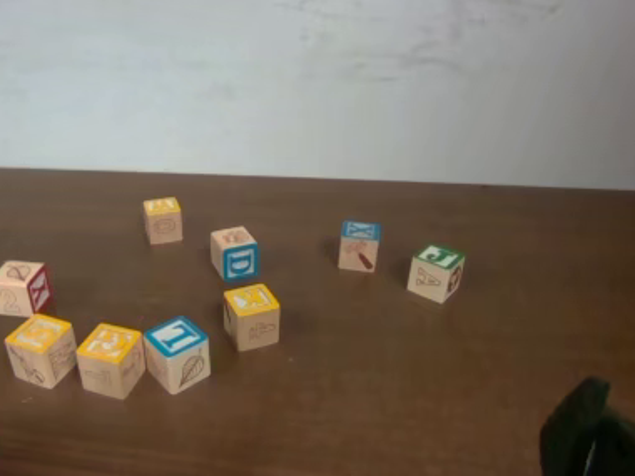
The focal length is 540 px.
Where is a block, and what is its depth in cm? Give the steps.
Pixel: (112, 349)
Edges: (77, 352), (143, 369)
Span in pixels = √((143 - 77)² + (369 - 352)²) = 68 px
Physical span ≈ 4.2 cm
Depth = focal length × physical span / span in pixels = 540 × 4.2 / 68 = 33.4 cm
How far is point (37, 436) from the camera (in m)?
0.309
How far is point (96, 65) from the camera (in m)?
0.595
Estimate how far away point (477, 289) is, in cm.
43.4
